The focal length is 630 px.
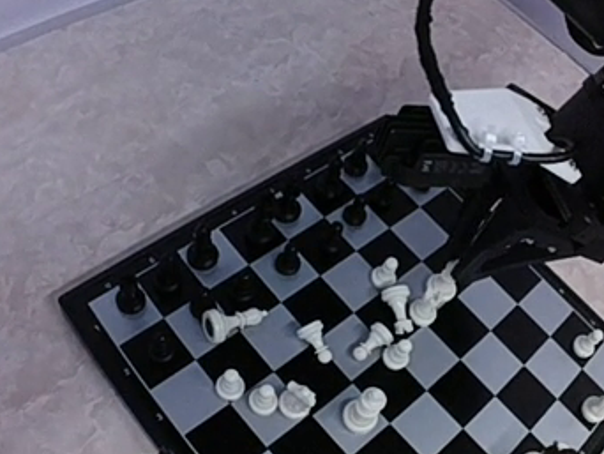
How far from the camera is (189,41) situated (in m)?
0.511

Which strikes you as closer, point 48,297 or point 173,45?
point 48,297

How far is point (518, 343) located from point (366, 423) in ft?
0.394

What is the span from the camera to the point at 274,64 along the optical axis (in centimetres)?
51.2

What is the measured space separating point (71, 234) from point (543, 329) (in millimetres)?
317

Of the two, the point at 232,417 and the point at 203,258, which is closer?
the point at 232,417

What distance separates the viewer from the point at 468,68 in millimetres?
556

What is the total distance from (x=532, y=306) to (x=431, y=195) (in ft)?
0.352

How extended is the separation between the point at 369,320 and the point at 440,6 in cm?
37.9

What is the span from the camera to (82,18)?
52.5 centimetres

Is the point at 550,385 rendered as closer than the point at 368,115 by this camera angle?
Yes

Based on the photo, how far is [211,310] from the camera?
34.7 cm

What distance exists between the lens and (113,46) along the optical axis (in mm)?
493

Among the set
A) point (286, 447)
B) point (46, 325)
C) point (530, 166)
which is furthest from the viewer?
point (46, 325)

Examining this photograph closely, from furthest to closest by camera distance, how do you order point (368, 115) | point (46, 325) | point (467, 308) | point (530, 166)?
point (368, 115), point (467, 308), point (46, 325), point (530, 166)

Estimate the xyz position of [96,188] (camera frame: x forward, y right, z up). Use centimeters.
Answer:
(41.5, -14.2, 2.5)

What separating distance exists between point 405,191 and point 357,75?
137 millimetres

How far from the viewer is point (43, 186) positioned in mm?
408

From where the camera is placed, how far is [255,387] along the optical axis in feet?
1.122

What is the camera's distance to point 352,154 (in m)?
0.439

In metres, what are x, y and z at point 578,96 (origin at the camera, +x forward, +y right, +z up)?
(0.291, 0.140, 0.065)

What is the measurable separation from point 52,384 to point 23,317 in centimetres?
4.7

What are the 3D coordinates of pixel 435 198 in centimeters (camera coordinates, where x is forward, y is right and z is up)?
(44.0, 9.5, 2.0)
